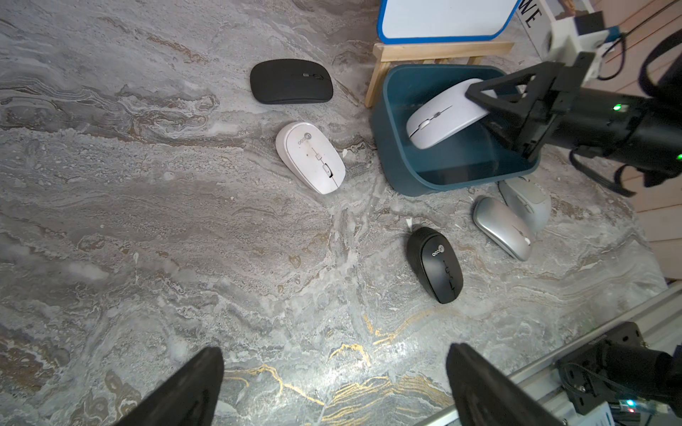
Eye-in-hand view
**Question:** in the frame, does the dark mouse at <285, 80> sit left or right of the grey-white mouse at <496, 219>?
a. left
b. right
**Answer:** a. left

**Question:** I'm trying to figure out the layout here. Is the dark mouse at <285, 80> on the left or the right of the glossy white mouse at <526, 197> in the photo?
a. left
b. right
**Answer:** a. left

**Question:** i want the black mouse at <432, 259> where the dark mouse at <285, 80> is. how far left/right, up/down and forward/back in camera terms?
a. 18.5cm to the right, 21.5cm down, 0.9cm forward
b. 18.5cm to the left, 21.5cm down, 0.9cm forward
c. 18.5cm to the left, 21.5cm up, 0.9cm forward
d. 18.5cm to the right, 21.5cm up, 0.9cm forward
**Answer:** c. 18.5cm to the left, 21.5cm up, 0.9cm forward

**Question:** If the robot picked up the dark mouse at <285, 80> and carried it over to the grey-white mouse at <496, 219>, would it move up or down in the image?
a. down
b. up
**Answer:** a. down

**Question:** Compared with the dark mouse at <285, 80>, is the glossy white mouse at <526, 197> down or up in the picture?
a. up
b. down
**Answer:** b. down

